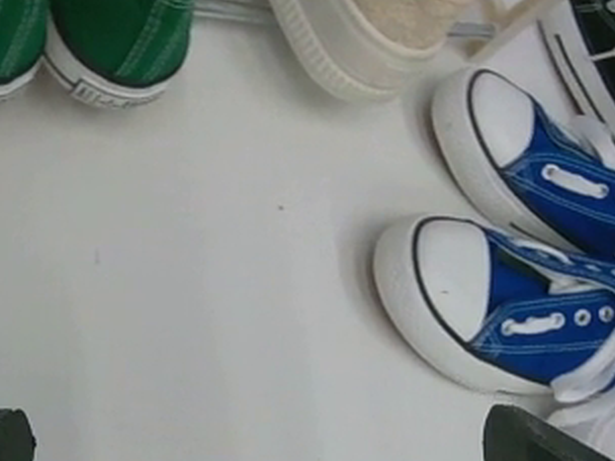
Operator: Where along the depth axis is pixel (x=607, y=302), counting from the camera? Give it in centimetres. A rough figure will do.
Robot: Roughly 46 cm.
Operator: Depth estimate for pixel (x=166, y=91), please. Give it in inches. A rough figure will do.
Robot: Its depth is about 16 in.
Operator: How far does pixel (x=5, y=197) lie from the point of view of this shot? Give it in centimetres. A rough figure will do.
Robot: Close to 33 cm.
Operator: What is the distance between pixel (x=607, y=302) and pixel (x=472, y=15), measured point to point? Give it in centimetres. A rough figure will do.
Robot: Straight line: 22 cm.
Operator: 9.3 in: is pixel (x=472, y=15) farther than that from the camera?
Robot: Yes
